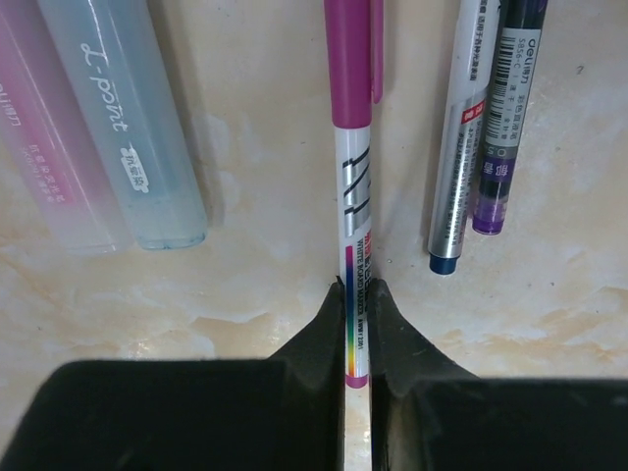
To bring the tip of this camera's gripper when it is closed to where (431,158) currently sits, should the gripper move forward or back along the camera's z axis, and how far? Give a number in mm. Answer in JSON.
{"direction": "back", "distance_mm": 23}

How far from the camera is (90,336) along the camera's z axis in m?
0.172

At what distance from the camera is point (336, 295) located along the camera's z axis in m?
0.125

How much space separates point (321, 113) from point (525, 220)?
0.074 meters

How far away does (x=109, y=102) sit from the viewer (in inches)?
4.37

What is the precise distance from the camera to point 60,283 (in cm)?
16.1

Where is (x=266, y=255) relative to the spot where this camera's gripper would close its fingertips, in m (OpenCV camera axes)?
(-0.033, -0.012, -0.001)

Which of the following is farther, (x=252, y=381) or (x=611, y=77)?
(x=611, y=77)

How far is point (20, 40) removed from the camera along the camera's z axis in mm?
107

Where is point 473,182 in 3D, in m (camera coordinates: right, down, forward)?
(0.049, -0.017, 0.126)

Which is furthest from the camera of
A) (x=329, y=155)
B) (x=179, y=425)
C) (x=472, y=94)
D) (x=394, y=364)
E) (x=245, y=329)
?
(x=245, y=329)

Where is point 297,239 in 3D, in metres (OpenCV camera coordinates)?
(-0.005, 0.001, 0.143)

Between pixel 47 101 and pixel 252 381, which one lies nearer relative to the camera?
pixel 252 381

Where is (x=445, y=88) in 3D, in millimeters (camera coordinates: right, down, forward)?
(37, -41, 116)

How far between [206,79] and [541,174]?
0.103 m

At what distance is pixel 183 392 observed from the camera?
0.035 meters

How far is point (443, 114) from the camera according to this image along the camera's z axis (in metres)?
0.119

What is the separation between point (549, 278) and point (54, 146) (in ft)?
0.519

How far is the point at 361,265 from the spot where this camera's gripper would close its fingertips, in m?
0.021

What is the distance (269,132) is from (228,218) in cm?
3.2

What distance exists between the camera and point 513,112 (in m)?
0.108

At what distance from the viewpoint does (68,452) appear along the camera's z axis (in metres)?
0.033

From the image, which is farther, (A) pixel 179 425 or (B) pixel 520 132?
(B) pixel 520 132

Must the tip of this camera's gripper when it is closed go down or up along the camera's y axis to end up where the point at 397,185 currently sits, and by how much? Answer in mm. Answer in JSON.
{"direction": "up", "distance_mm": 35}

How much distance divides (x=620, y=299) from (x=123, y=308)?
0.601 ft

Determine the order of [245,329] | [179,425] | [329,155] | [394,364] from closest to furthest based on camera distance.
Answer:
[179,425] < [394,364] < [329,155] < [245,329]

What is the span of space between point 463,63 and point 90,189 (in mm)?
108
